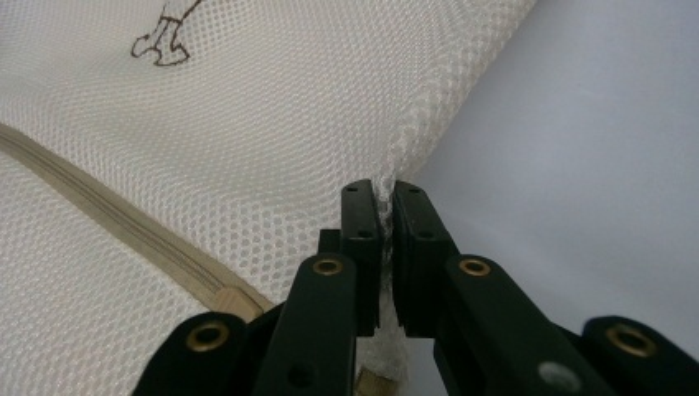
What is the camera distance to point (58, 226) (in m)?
0.162

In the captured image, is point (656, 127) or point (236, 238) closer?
point (236, 238)

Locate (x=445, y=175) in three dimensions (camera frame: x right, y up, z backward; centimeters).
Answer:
(4.0, 0.9, -14.8)

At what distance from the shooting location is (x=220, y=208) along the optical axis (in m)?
0.134

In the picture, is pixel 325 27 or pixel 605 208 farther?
pixel 325 27

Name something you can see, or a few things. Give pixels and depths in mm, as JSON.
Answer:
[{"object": "tan zipper tape", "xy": [124, 223], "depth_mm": 149}]

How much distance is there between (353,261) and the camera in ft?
0.256

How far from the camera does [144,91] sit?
0.201 meters

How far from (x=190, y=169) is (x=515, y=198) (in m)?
0.141

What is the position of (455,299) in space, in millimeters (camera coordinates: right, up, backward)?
(19, -18, -64)

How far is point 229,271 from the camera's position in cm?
11.6

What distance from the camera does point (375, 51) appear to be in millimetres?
173

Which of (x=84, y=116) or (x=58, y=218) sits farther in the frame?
(x=84, y=116)

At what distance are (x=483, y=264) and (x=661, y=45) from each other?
6.83 inches

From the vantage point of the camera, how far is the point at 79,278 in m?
0.140

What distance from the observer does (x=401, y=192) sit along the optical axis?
0.097m

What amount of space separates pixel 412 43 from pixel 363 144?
54 mm
